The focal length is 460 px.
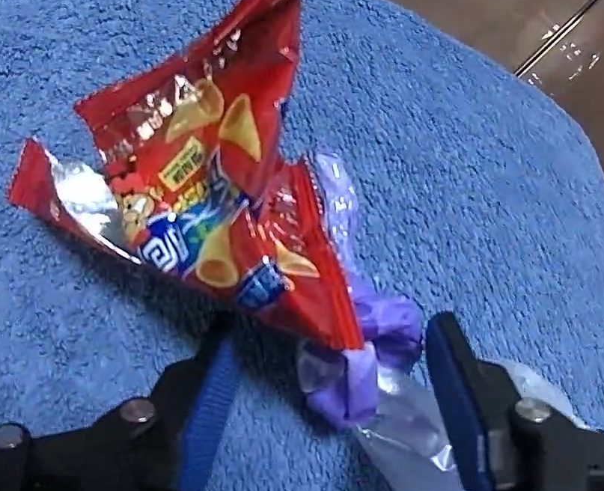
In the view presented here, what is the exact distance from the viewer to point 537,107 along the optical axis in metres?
0.285

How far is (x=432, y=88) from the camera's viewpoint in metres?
0.231

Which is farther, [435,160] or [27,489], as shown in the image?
[435,160]

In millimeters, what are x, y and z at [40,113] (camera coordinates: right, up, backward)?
(-89, 42, -131)

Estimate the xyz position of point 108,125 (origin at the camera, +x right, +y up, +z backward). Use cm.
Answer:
(-4.9, 2.9, -10.5)

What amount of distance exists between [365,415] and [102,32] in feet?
0.537

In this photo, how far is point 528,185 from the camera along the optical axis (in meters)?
0.235

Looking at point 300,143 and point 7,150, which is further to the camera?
point 300,143

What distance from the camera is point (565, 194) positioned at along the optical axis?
0.252 meters

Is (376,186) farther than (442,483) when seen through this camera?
Yes

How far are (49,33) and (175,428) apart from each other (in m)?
0.151

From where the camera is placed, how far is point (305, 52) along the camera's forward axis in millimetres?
199

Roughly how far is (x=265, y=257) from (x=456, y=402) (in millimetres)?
51

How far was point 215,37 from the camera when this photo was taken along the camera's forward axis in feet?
0.296

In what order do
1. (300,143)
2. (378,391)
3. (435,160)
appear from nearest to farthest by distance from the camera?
(378,391), (300,143), (435,160)

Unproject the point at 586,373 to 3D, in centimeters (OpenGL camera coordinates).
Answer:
(13.9, -6.7, -19.2)

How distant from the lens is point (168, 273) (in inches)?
3.98

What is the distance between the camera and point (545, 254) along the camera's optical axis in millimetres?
215

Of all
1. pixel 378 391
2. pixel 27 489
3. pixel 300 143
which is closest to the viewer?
pixel 27 489

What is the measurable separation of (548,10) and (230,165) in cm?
80.5

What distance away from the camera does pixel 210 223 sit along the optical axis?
0.097m

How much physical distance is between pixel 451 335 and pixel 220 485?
0.238 ft

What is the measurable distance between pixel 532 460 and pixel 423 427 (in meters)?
0.055
